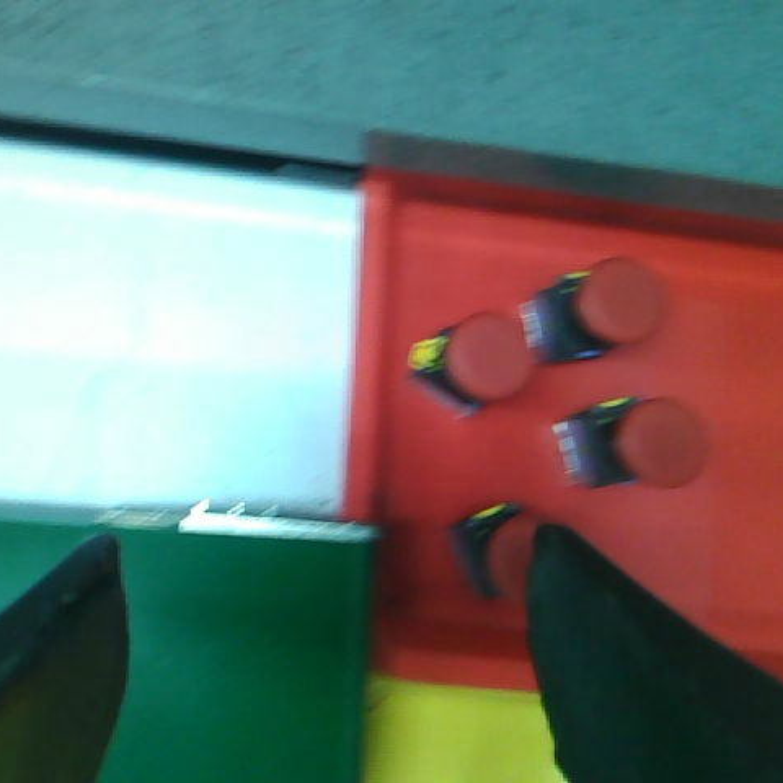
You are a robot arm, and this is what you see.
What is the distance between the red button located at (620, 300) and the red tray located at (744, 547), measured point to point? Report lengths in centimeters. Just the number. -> 17
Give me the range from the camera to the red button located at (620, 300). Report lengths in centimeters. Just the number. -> 34
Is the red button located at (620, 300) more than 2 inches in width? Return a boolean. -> false
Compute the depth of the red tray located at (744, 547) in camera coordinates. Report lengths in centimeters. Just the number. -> 41
